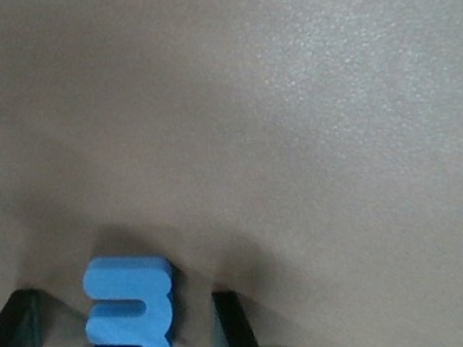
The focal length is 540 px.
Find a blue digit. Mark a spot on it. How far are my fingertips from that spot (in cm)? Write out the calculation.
Where the fingertips would meet: at (127, 314), depth ≈ 16.4 cm
Blue digit: at (126, 328), depth ≈ 14.2 cm
Forward = object depth − fingertip depth = 14.2 − 16.4 = -2.2 cm
Right of the fingertips ≈ 0.1 cm
Down from the fingertips ≈ -0.4 cm
Total distance = √(forward² + right² + down²) = √((-2.2)² + 0.1² + (-0.4)²) = 2.2 cm
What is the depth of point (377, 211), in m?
0.14
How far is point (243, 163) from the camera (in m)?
0.14
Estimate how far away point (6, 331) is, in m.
0.13
